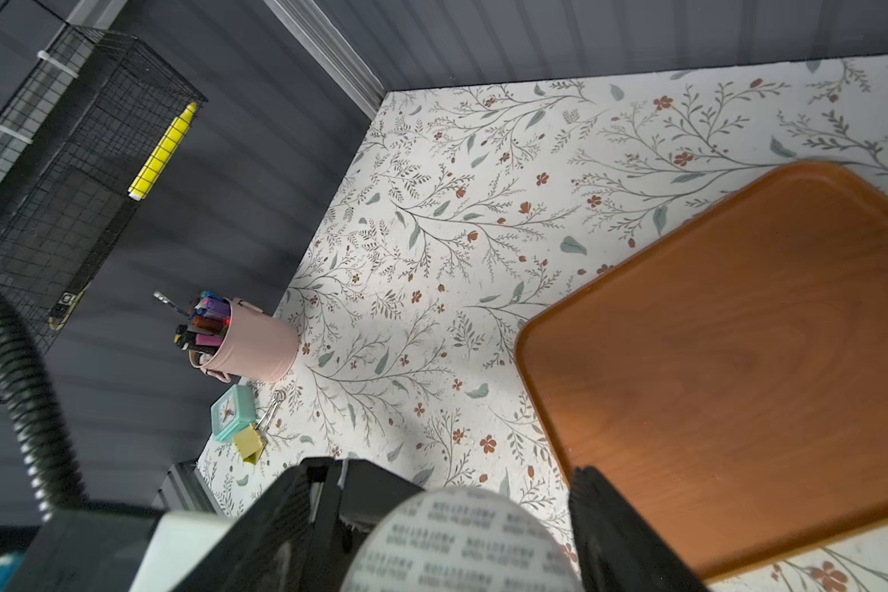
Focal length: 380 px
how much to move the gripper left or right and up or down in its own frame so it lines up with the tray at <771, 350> You'd move 24.5 centimetres to the right and 9.0 centimetres down.
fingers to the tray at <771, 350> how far I'd put it at 31.4 centimetres.
